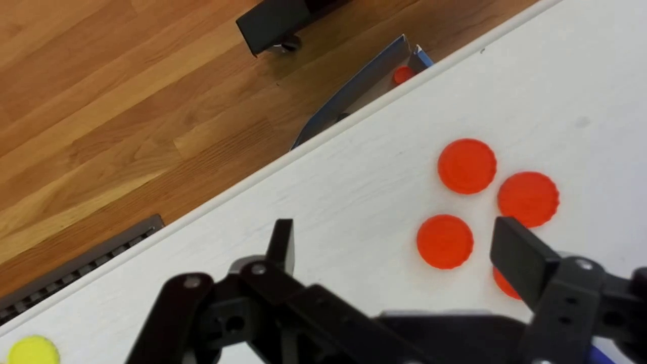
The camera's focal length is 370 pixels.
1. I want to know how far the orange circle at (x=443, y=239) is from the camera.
That's 21.5 cm.
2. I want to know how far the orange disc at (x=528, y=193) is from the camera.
That's 20.8 cm.
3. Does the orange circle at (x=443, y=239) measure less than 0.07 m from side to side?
yes
